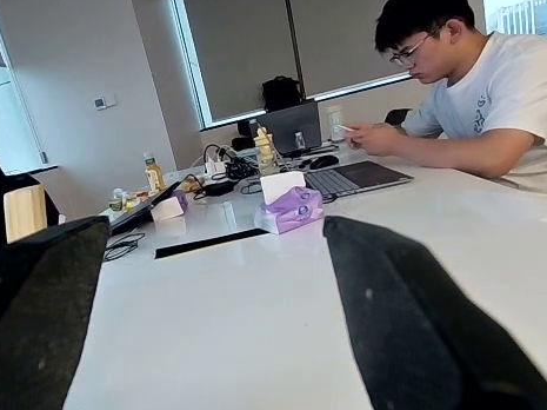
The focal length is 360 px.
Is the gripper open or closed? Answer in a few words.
The gripper is open.
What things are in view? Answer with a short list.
Table, laptops, tissues, bottles, cables, mouse, backpack, seated person, window blinds
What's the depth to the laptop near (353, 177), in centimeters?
101.5
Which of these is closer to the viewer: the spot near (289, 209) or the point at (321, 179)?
spot near (289, 209)
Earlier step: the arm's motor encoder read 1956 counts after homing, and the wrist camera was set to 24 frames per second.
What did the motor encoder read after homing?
The motor encoder read 1956 counts after homing.
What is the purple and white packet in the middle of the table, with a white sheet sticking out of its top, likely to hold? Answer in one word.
Tissues
